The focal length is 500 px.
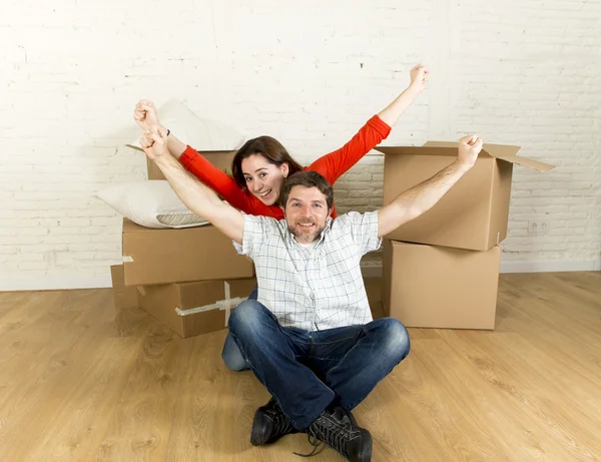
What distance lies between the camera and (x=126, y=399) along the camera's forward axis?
1709mm

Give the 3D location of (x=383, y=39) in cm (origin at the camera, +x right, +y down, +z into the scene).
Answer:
(49, -114, 299)

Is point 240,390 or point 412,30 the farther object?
point 412,30

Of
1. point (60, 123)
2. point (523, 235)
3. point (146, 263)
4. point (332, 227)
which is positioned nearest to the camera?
point (332, 227)

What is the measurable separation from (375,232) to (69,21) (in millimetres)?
2223

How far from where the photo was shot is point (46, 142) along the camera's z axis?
9.40 feet

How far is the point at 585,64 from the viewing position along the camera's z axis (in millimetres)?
3164

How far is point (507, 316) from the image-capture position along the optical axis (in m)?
2.51

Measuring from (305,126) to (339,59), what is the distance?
439 mm

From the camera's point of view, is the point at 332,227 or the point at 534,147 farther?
the point at 534,147

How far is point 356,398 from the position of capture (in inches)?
59.1

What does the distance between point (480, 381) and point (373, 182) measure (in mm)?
1595

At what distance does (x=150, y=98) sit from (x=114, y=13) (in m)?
0.49

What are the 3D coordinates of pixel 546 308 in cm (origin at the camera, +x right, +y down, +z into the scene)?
(129, 40, 262)

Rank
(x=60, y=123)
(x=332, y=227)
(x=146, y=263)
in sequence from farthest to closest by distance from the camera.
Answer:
(x=60, y=123) → (x=146, y=263) → (x=332, y=227)

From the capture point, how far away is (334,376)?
58.9 inches

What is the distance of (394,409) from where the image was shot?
5.39 ft

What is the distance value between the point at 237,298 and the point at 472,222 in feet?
3.63

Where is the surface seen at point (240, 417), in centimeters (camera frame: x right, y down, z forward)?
(-19, 59, 160)

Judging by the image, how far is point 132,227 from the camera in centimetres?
224

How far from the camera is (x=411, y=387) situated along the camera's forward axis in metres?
1.79

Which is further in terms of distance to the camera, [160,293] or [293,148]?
[293,148]

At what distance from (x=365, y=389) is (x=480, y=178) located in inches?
43.2
